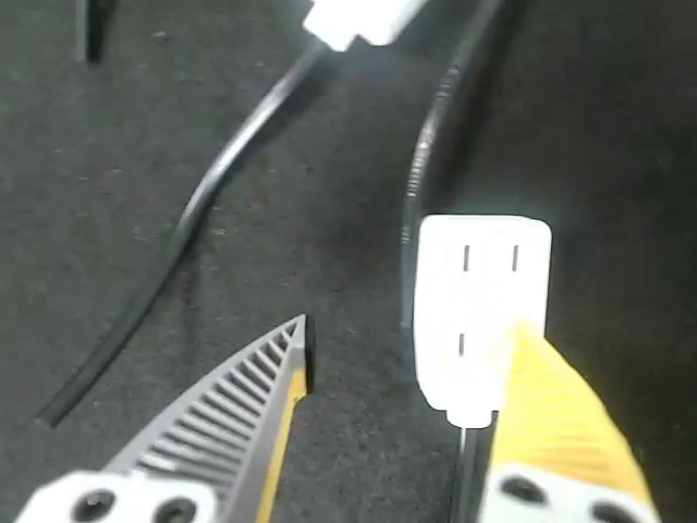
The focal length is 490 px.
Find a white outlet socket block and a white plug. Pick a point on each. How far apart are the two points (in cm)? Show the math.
White outlet socket block: pixel (482, 266), depth ≈ 11.4 cm
White plug: pixel (334, 21), depth ≈ 12.2 cm
Difference in the image plane ≈ 6.9 cm
Depth difference = 12.2 − 11.4 = 0.8 cm
Total distance = √(difference in the image plane² + depth difference²) = √(6.9² + 0.8²) = 6.9 cm
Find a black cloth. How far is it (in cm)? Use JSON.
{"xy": [584, 149], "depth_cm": 12.9}
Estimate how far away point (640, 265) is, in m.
0.131
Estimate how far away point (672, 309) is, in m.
0.131
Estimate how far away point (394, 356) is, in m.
0.143
